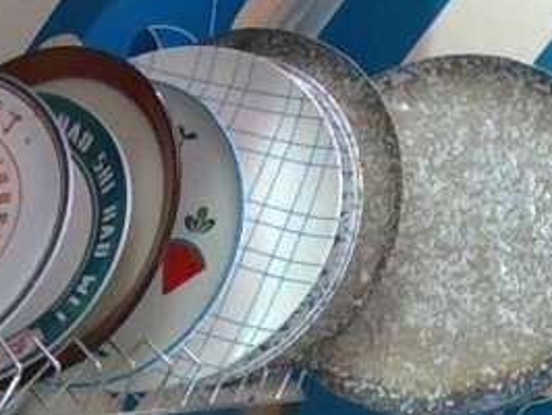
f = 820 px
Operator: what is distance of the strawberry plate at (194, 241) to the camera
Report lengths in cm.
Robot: 49.8 cm
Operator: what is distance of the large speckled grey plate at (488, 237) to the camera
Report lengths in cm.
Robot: 57.5 cm
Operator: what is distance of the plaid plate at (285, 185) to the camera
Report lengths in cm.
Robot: 53.8 cm
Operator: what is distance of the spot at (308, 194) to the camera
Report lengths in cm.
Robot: 53.0 cm
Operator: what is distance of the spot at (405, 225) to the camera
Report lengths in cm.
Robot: 60.0 cm
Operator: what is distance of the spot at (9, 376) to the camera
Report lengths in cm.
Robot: 40.7 cm
